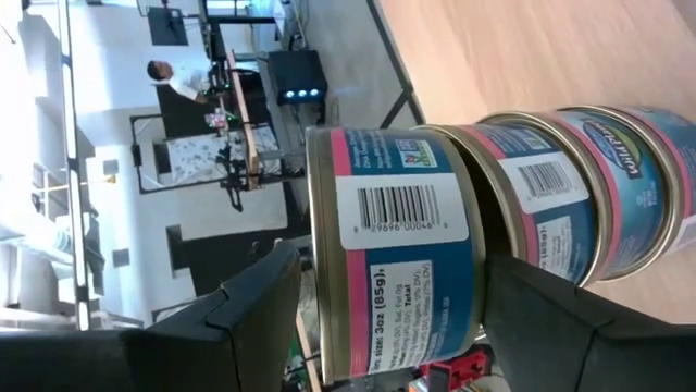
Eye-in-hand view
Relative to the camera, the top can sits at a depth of 8.6 centimetres.
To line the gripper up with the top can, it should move 0.0 centimetres right and 1.4 centimetres up.
